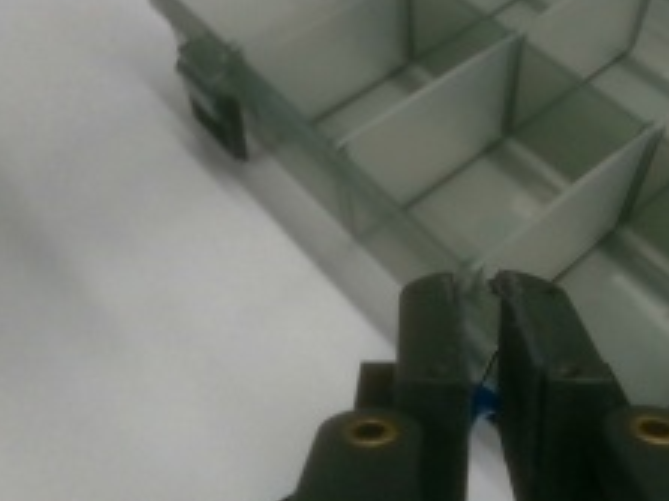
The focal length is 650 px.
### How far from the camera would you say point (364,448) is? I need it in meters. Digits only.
0.065

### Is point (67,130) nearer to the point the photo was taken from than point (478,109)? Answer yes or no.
No.

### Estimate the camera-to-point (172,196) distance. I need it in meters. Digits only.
0.217

